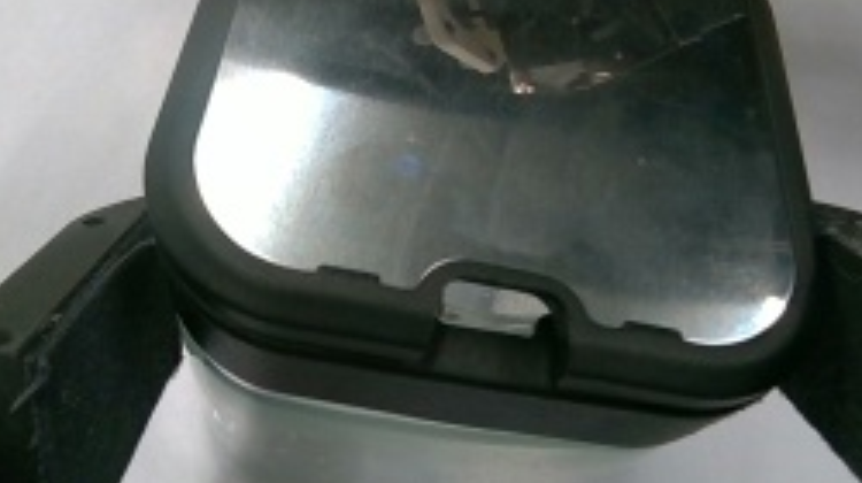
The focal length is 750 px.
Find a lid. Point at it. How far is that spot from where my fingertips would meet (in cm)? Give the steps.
Where the fingertips would meet: at (460, 241), depth ≈ 11.2 cm
Lid: at (477, 143), depth ≈ 8.1 cm
Forward = object depth − fingertip depth = 8.1 − 11.2 = -3.1 cm
Right of the fingertips ≈ -0.1 cm
Down from the fingertips ≈ -1.1 cm
Total distance = √(forward² + right² + down²) = √((-3.1)² + (-0.1)² + (-1.1)²) = 3.3 cm
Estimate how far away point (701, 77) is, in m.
0.090
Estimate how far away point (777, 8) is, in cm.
23.4
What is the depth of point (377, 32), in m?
0.086
